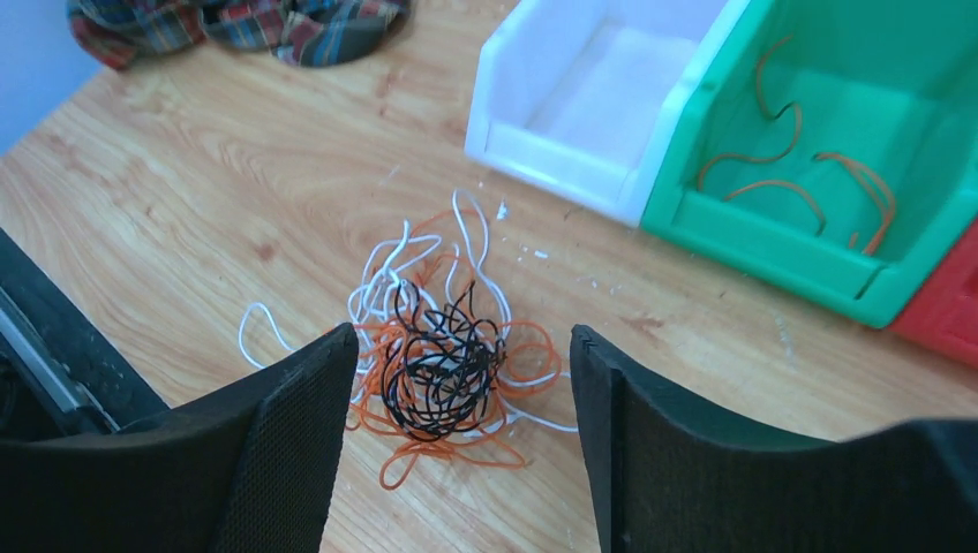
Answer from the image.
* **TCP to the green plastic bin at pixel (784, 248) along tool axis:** 8 centimetres
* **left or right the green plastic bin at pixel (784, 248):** Right
